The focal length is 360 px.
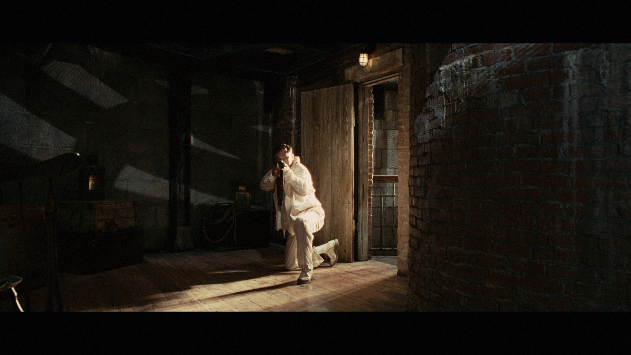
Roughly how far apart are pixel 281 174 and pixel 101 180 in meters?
2.40

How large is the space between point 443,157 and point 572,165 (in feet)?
2.44

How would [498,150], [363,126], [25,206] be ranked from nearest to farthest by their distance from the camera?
1. [498,150]
2. [25,206]
3. [363,126]

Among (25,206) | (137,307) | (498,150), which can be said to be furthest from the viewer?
(25,206)

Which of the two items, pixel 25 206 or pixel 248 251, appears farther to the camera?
pixel 248 251

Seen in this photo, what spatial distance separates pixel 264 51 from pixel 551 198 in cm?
473

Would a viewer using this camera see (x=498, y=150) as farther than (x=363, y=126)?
No

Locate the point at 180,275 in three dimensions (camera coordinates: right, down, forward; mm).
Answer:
(-1580, 1154, 4223)

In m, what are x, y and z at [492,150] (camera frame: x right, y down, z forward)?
(1.08, -0.16, 2.18)

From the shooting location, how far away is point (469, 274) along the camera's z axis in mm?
2289

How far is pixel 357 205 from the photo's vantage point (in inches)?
204

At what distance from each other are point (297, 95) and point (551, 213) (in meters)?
4.90

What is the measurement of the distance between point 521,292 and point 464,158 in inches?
33.6

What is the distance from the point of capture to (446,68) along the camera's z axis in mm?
2488

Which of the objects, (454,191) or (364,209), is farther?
(364,209)

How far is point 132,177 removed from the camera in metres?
5.39

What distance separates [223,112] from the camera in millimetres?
6305

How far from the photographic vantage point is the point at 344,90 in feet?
17.0

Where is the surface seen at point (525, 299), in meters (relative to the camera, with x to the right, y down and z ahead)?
(1.19, 0.69, 2.04)

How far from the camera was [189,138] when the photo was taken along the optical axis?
19.3ft

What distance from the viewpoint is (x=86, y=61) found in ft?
16.4

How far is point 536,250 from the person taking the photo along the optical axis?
6.59 feet

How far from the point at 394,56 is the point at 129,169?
4.10 m
